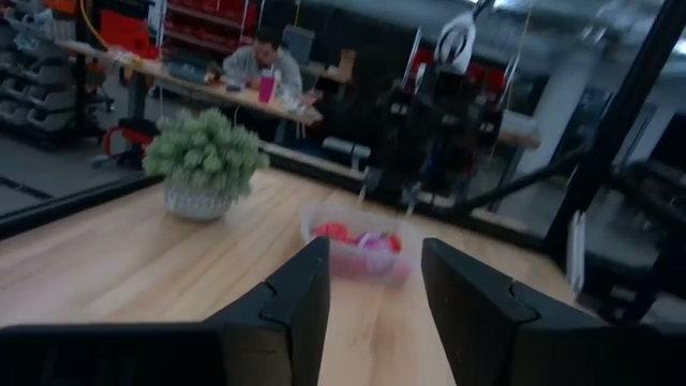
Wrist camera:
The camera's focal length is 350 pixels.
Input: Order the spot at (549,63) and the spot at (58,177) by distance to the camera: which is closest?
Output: Between the spot at (58,177) and the spot at (549,63), the nearer to the camera turns out to be the spot at (58,177).
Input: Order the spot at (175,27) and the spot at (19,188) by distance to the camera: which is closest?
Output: Between the spot at (19,188) and the spot at (175,27), the nearer to the camera turns out to be the spot at (19,188).
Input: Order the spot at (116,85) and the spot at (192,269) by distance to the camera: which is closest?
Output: Between the spot at (192,269) and the spot at (116,85), the nearer to the camera turns out to be the spot at (192,269).
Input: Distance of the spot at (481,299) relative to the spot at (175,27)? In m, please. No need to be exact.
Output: The segment joining the spot at (175,27) and the spot at (481,299) has a length of 3.3 metres.
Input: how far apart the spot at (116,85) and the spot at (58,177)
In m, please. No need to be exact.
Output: Measured in 3D, the distance from the spot at (116,85) to the spot at (58,177) is 1.5 metres.
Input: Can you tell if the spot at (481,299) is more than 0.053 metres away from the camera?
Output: yes
